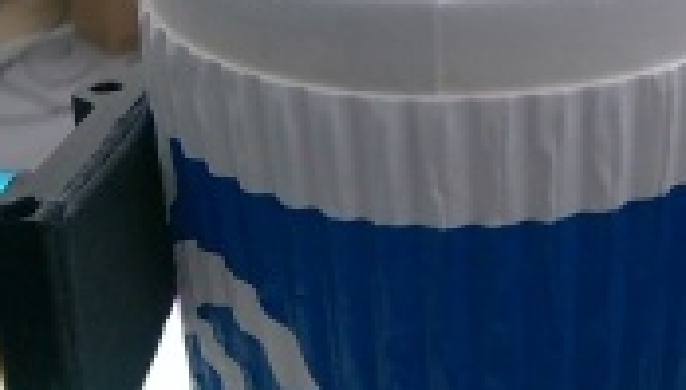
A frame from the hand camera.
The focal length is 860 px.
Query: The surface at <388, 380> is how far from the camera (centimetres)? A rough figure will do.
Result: 8
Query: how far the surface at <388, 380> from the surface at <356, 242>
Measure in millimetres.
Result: 14
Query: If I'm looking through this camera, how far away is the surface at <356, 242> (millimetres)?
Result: 73
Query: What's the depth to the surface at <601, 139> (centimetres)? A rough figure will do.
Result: 7
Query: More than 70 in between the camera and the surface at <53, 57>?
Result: yep
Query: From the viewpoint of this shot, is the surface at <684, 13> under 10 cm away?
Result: yep
